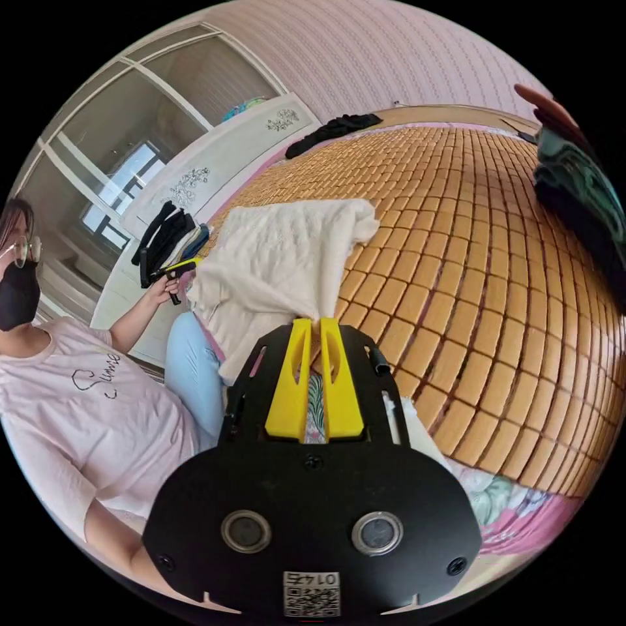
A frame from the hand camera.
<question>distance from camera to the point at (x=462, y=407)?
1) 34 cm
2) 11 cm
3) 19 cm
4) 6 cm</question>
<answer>2) 11 cm</answer>
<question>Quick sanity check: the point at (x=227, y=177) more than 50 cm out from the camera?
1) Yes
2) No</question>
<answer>1) Yes</answer>
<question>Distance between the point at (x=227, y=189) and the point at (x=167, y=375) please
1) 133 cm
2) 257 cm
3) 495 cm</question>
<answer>1) 133 cm</answer>
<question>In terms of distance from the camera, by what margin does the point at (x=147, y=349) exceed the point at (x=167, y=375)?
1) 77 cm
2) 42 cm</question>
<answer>1) 77 cm</answer>
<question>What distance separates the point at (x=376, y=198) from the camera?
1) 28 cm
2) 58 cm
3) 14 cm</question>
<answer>1) 28 cm</answer>
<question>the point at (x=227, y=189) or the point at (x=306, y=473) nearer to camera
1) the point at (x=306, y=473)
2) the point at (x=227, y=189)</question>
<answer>1) the point at (x=306, y=473)</answer>
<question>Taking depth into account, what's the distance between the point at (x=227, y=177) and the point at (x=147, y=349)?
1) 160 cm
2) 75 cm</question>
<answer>1) 160 cm</answer>
